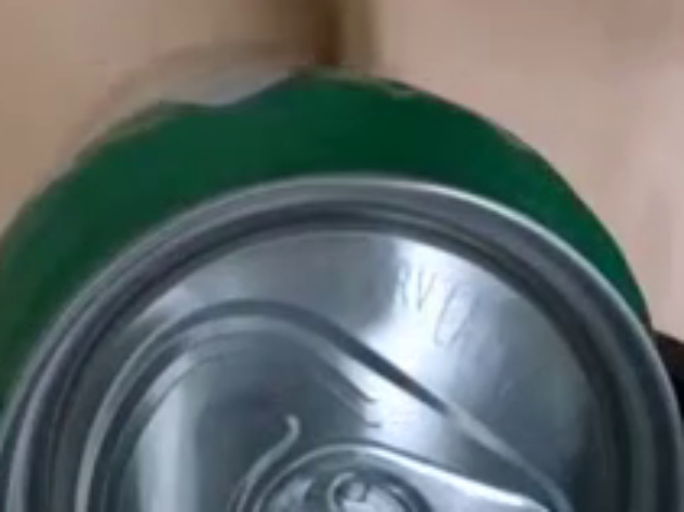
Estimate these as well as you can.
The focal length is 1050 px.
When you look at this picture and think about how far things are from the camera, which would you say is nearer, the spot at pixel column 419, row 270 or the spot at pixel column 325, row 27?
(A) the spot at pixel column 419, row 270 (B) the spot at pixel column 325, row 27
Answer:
(A)
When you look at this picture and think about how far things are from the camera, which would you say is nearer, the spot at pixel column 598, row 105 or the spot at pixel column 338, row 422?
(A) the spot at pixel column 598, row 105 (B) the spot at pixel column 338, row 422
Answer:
(B)
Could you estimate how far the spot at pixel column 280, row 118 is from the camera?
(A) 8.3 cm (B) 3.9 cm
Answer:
(A)
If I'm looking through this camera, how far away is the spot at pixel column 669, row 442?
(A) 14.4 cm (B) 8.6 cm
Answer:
(B)
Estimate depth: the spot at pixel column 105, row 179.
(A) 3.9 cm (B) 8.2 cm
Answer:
(B)
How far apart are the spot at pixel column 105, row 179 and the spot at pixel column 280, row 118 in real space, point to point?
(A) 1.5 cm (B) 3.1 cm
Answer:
(A)
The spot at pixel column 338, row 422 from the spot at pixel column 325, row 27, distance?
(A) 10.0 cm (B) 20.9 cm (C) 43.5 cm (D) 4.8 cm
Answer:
(B)
